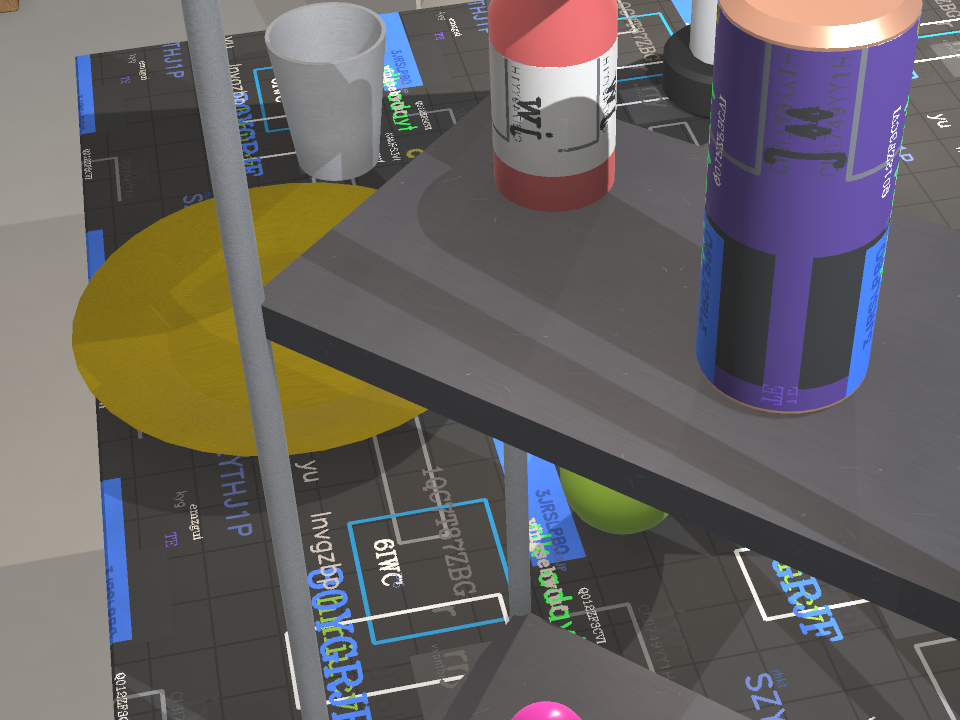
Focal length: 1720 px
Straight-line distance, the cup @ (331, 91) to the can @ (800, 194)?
They're about 27.6 in apart.
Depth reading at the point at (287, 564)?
Depth: 25.6 in.
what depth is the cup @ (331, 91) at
44.4 in.
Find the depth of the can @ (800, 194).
That's 18.2 in.
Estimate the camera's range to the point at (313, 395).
Roughly 40.0 in from the viewpoint.
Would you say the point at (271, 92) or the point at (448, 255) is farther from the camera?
Looks like the point at (271, 92).
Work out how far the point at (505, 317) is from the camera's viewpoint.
The point at (505, 317) sits about 22.1 in away.
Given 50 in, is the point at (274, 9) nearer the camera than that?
nope
